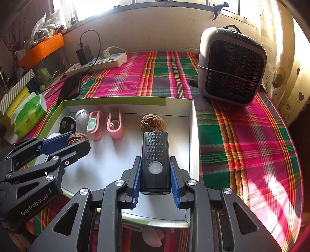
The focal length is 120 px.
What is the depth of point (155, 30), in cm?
33.9
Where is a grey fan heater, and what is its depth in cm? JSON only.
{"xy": [230, 68], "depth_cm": 13.4}
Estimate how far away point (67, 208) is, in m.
0.045
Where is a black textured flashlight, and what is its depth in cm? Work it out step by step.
Position in the image: (155, 155)
Edge pixels: (141, 163), (169, 163)
Span in pixels = 169 - 141 = 28 px
Actual span ≈ 2.7 cm
Depth = focal length × actual span / span in pixels = 120 × 2.7 / 28 = 11.6 cm
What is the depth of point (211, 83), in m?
0.169
